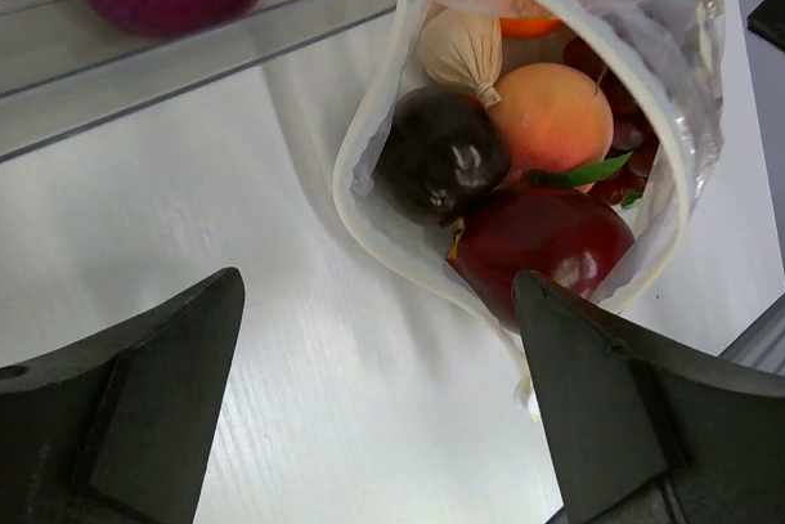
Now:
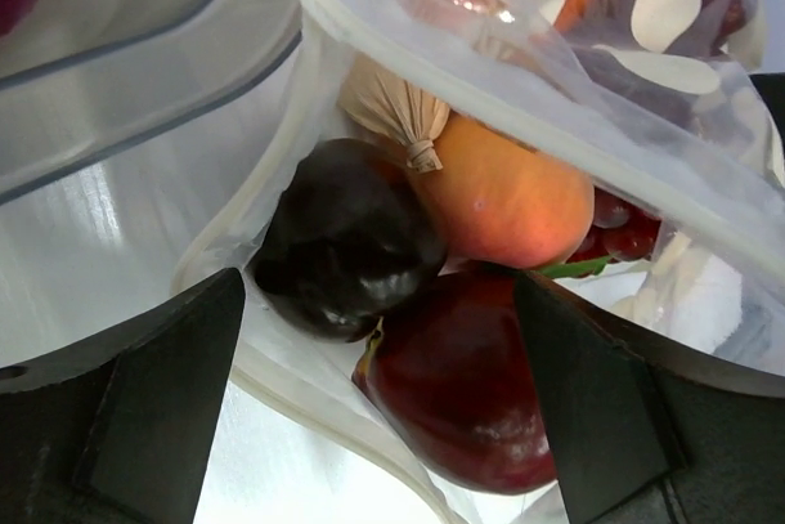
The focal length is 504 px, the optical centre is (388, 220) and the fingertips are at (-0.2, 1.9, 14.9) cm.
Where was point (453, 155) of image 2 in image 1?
[507, 91]
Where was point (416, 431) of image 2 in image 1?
[495, 287]
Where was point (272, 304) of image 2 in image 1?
[388, 194]
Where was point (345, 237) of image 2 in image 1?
[442, 142]
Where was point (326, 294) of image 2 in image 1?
[429, 182]
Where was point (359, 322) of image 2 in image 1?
[453, 202]
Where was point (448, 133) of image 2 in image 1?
[502, 78]
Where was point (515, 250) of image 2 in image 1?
[554, 154]
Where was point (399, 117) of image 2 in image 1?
[468, 66]
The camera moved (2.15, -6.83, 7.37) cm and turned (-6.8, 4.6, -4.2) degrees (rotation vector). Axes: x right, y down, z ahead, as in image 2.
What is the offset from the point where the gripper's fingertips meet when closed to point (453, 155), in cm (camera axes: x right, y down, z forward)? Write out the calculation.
In image 1: (507, 91)
Lens distortion: small
With the camera's turn undone = (507, 91) rotated by (6.8, -4.6, 4.2) degrees = (480, 36)
Disparity in y = 36 - 155 = -119 px
Pixels from centre = 36 - 220 = -184 px
Depth = (focal length · move down - pixels from centre · move ahead) / disparity = (504 · (-6.83) - (-184) · 7.37) / (-119) = (-3442.32 - (-1356.08)) / (-119) = -2086.24 / (-119) = 17.5 cm
Right of the camera = (x - centre x) · depth / focal length = (453 - 388) · 17.5 / 504 = 2.3 cm
Down from the camera = (y - centre y) · depth / focal length = (155 - 220) · 17.5 / 504 = -2.3 cm
Offset = (right, down, depth) - fingertips = (2.3, -2.3, 17.5) - (-0.2, 1.9, 14.9) = (2.5, -4.2, 2.6) cm
Between the fingers? no
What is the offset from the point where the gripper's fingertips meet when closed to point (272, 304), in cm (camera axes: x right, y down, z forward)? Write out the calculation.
In image 1: (388, 194)
Lens distortion: small
With the camera's turn undone = (388, 194) rotated by (6.8, -4.6, 4.2) degrees = (351, 132)
Disparity in y = 132 - 304 = -172 px
Pixels from centre = 132 - 220 = -88 px
Depth = (focal length · move down - pixels from centre · move ahead) / disparity = (504 · (-6.83) - (-88) · 7.37) / (-172) = (-3442.32 - (-648.56)) / (-172) = -2793.76 / (-172) = 16.2 cm
Right of the camera = (x - centre x) · depth / focal length = (272 - 388) · 16.2 / 504 = -3.7 cm
Down from the camera = (y - centre y) · depth / focal length = (304 - 220) · 16.2 / 504 = 2.7 cm
Offset = (right, down, depth) - fingertips = (-3.7, 2.7, 16.2) - (-0.2, 1.9, 14.9) = (-3.5, 0.8, 1.3) cm
Between the fingers? maybe
